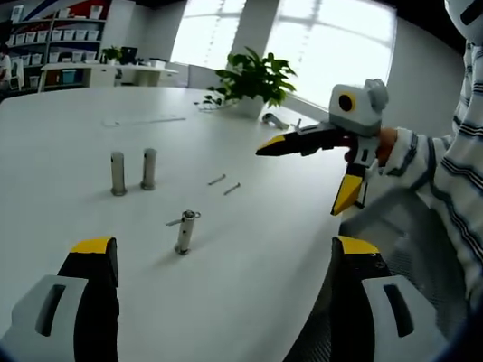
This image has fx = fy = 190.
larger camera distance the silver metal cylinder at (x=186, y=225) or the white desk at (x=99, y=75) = the white desk
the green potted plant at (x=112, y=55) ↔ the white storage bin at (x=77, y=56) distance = 195 centimetres
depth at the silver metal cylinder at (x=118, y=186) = 25 centimetres
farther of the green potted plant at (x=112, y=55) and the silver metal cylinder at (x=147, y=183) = the green potted plant
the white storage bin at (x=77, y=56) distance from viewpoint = 317 centimetres
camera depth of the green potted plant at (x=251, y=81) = 88 centimetres
